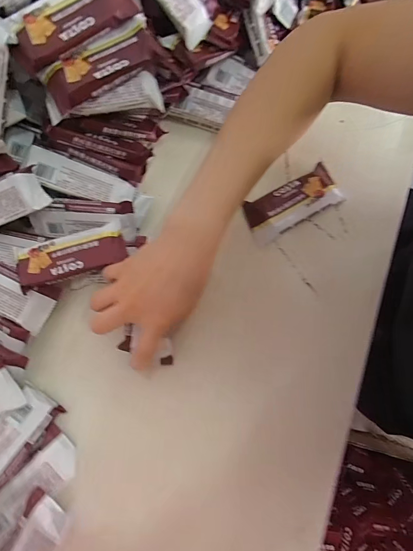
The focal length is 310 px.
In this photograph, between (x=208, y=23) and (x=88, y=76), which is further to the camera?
(x=208, y=23)

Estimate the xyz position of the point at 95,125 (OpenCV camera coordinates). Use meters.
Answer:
(-0.115, -0.155, 0.321)

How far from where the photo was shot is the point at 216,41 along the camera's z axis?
13.40 inches

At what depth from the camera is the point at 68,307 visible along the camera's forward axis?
346 mm

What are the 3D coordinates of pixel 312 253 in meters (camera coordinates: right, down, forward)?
(0.124, -0.026, 0.362)

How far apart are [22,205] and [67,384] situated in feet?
0.63

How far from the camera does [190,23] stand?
321 millimetres

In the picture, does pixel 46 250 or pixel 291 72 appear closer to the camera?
pixel 291 72

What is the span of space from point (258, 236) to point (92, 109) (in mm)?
214

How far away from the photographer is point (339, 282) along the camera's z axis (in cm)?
35.3

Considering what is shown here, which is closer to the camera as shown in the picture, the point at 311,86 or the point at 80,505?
the point at 311,86

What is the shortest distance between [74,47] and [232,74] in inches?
7.28

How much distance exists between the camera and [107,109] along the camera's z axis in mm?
302

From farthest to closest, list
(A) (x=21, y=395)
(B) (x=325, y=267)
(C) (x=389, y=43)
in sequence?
(B) (x=325, y=267), (A) (x=21, y=395), (C) (x=389, y=43)

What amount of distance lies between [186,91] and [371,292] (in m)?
0.32

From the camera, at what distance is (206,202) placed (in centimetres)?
28.9

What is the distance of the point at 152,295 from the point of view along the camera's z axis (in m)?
0.28

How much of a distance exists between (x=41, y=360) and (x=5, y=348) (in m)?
0.04

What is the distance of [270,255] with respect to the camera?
36.2 cm

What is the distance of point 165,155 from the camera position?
15.23 inches

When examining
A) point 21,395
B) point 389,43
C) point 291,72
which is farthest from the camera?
point 21,395

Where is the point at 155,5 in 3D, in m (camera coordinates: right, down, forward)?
(-0.052, -0.274, 0.316)

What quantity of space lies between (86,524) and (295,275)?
324 millimetres
